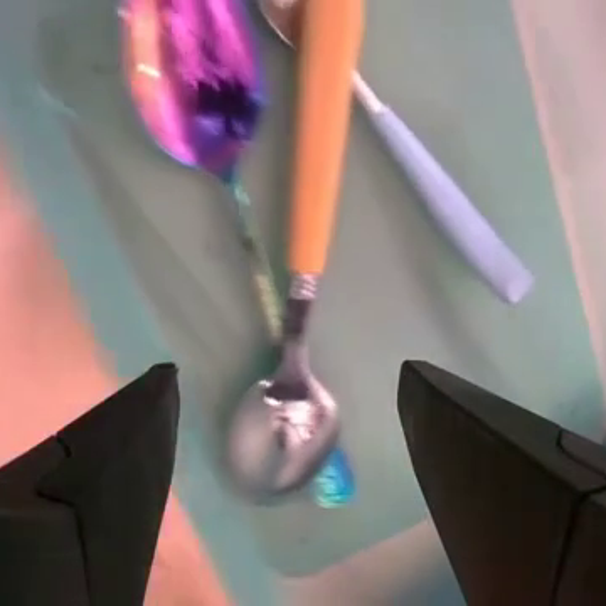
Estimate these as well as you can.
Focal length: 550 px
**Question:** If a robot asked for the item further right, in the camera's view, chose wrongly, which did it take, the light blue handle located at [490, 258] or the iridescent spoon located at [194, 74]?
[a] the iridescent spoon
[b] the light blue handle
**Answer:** a

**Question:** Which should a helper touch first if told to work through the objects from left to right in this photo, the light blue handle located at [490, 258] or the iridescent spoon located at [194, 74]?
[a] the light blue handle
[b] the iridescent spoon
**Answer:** b

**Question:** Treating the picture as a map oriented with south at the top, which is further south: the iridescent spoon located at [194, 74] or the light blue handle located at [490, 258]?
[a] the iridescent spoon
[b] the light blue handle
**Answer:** a

